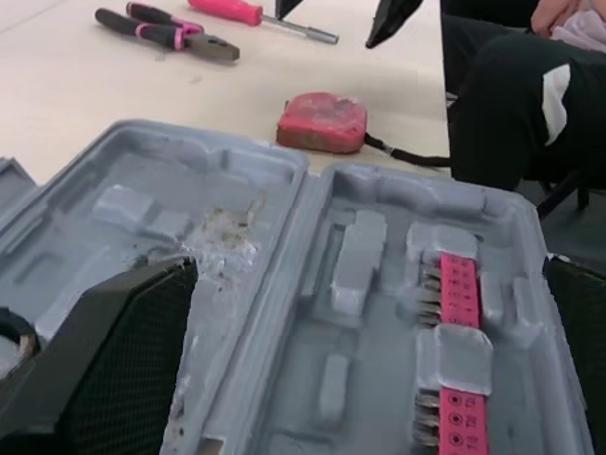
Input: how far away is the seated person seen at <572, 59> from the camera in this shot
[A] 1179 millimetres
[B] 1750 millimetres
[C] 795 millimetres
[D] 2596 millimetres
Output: [C]
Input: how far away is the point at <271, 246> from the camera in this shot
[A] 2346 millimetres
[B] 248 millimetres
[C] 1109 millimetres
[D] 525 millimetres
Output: [B]
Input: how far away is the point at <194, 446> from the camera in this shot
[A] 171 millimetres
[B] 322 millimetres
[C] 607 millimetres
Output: [A]
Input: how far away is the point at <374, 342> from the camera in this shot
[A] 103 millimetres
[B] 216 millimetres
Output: [B]
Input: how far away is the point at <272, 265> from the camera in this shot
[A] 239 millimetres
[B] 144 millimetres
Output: [A]
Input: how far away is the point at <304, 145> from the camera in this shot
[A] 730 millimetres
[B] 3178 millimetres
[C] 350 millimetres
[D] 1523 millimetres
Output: [C]
